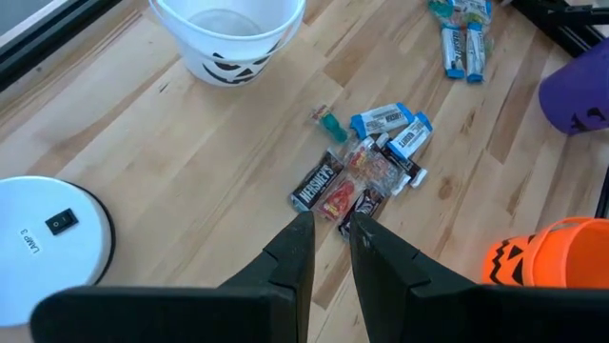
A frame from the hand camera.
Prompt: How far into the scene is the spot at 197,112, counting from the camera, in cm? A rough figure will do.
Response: 36

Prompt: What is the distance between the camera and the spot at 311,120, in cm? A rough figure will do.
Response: 40

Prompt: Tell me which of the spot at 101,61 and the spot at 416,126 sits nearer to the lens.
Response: spot at 101,61

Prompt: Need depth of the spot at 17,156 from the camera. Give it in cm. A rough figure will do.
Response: 30

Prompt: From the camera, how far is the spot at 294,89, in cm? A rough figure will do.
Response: 40

